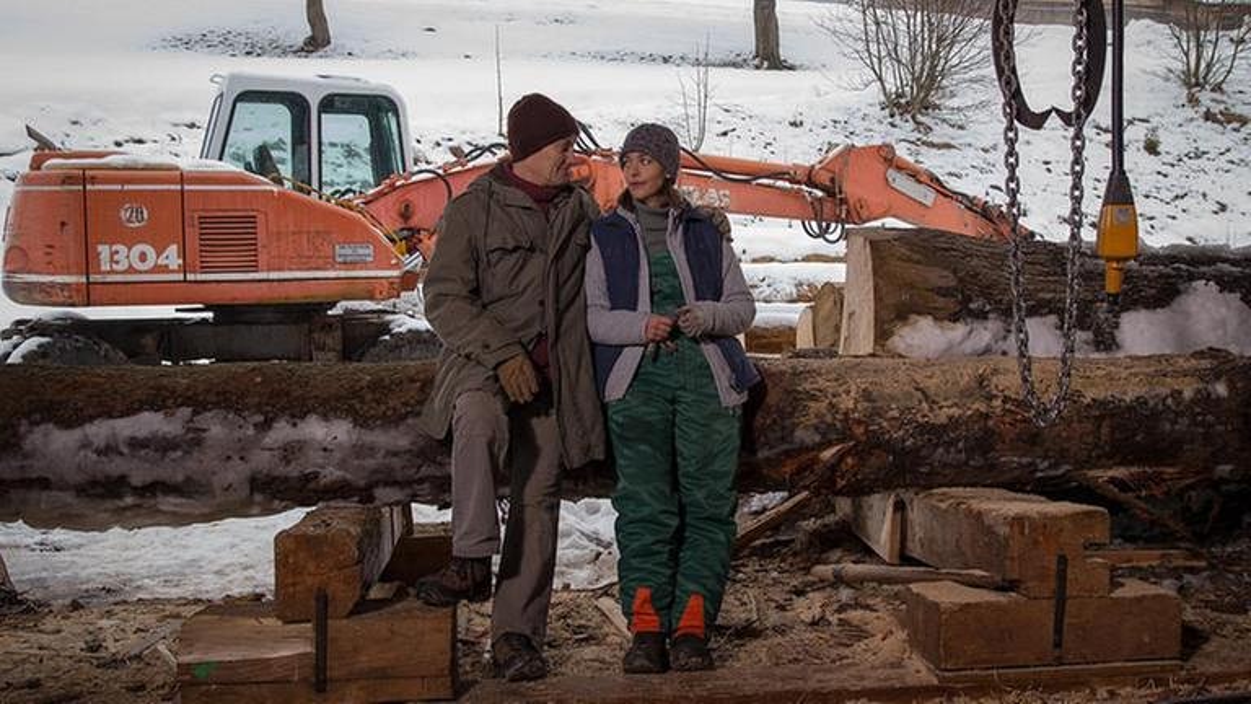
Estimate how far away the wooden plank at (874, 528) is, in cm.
562.9
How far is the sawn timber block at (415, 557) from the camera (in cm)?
536.3
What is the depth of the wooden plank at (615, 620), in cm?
545.7
